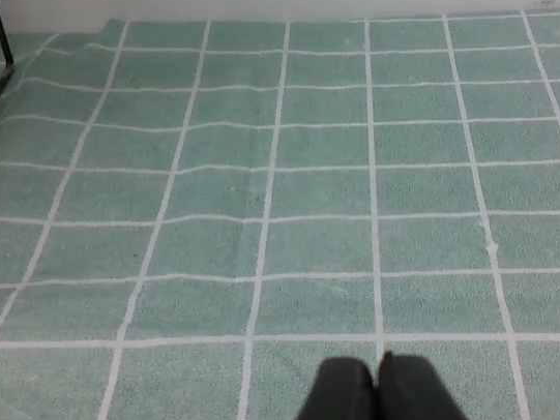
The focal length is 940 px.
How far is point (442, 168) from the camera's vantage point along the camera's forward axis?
48.5 centimetres

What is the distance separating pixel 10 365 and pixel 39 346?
0.047ft

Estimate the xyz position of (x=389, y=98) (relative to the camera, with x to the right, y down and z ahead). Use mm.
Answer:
(64, -65, 544)

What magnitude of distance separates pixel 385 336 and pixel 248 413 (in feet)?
0.218

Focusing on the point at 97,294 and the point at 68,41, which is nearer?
the point at 97,294

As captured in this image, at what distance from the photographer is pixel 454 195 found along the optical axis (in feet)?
1.531

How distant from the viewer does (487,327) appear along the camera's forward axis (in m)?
0.393

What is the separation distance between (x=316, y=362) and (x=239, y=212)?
11.1cm

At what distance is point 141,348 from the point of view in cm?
40.4

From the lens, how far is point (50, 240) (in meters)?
0.468

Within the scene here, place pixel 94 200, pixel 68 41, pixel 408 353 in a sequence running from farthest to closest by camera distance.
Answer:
pixel 68 41 > pixel 94 200 > pixel 408 353

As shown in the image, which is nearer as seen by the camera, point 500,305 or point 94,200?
point 500,305

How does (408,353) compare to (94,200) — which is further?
(94,200)

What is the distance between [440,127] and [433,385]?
1.385 ft

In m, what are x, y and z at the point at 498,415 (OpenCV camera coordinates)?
(0.083, 0.078, 0.356)

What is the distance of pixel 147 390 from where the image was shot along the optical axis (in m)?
0.384

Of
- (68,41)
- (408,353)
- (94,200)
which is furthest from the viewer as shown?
(68,41)

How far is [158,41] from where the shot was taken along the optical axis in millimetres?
623

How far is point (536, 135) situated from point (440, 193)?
0.075 m

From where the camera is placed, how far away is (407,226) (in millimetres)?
451

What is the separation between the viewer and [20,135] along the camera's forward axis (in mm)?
549

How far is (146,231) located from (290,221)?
7.1 cm

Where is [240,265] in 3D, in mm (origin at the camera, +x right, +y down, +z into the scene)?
(-18, 26, 440)
